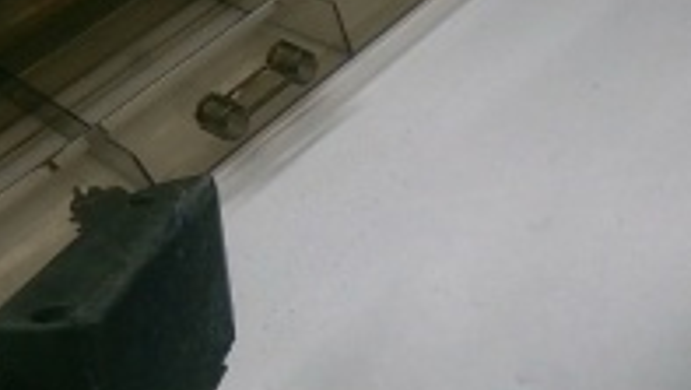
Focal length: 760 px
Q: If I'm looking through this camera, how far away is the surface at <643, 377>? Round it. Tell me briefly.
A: Around 13 centimetres.
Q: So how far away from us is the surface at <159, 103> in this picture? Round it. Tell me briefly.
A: About 20 centimetres.
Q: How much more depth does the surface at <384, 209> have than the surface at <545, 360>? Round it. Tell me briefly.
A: About 4 centimetres.
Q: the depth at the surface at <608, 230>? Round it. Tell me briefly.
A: Roughly 16 centimetres from the viewpoint.
